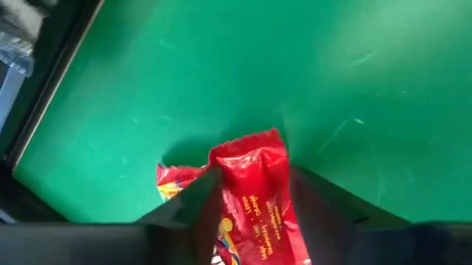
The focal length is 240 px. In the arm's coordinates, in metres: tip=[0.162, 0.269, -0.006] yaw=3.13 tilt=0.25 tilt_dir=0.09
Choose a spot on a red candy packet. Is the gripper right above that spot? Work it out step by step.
Red candy packet: at (247, 184)
Where the gripper would land: (259, 176)
Error right in the image ≈ -0.003 m
Error up in the image ≈ 0.004 m
Image right, in the arm's axes = (cos(yaw), sin(yaw)) = (cos(3.13), sin(3.13)) = (-1.000, 0.012)
Image up, in the arm's axes = (-sin(yaw), cos(yaw)) = (-0.012, -1.000)
Move = error right × image right + error up × image up = -0.003 × (-1.000, 0.012) + 0.004 × (-0.012, -1.000) = (0.003, -0.004) m
New position = tip + move = (0.162, 0.269) + (0.003, -0.004) = (0.165, 0.265) m
Distance to move = √(0.003² + (-0.004)²) = 0.005 m
Lined up (within 0.02 m)? 0.005 < 0.02, so yes
